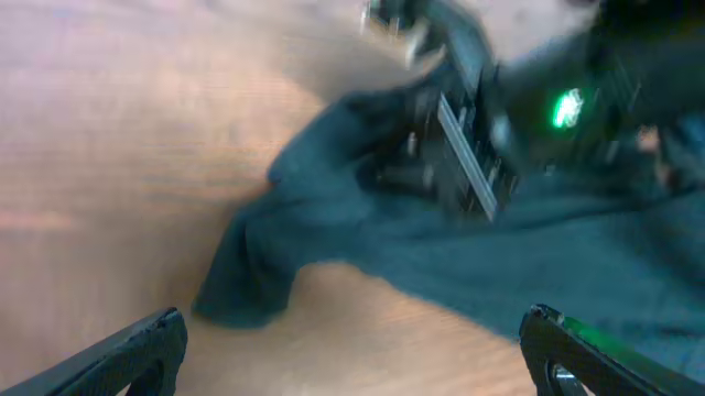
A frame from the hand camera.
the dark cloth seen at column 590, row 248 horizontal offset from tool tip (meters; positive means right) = 0.227
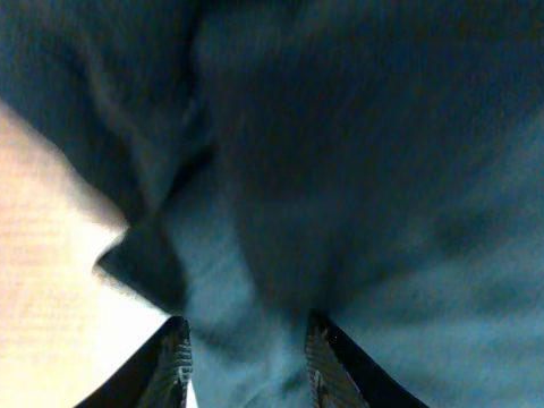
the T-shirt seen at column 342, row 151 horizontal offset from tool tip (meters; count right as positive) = 0.025
